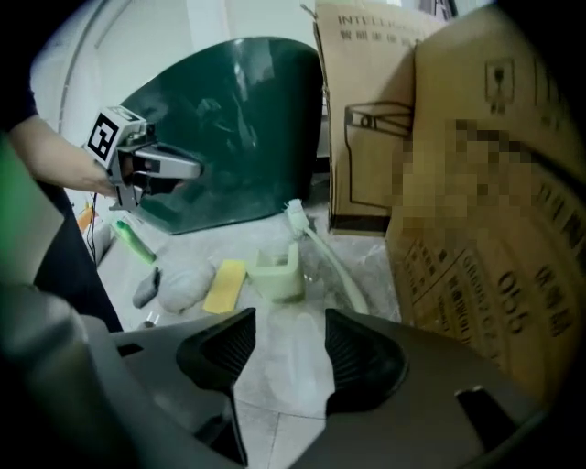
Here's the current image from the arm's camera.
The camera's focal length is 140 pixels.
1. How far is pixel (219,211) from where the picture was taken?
454 millimetres
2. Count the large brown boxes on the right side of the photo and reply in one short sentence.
There are two large brown boxes.
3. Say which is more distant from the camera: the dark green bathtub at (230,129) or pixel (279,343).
the dark green bathtub at (230,129)
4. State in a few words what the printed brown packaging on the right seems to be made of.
Brown cardboard.
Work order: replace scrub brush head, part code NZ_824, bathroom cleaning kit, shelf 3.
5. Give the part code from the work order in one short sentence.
The part code is NZ_824.
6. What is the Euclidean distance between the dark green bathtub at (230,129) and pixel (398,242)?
465 millimetres
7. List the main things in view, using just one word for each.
Boxes, tub, brush, sponge, gripper, arm
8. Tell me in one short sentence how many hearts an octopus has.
An octopus has three hearts.
